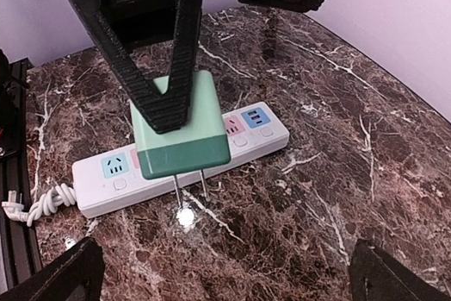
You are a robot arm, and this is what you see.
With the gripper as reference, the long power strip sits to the left.
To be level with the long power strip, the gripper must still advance 20.8 cm.
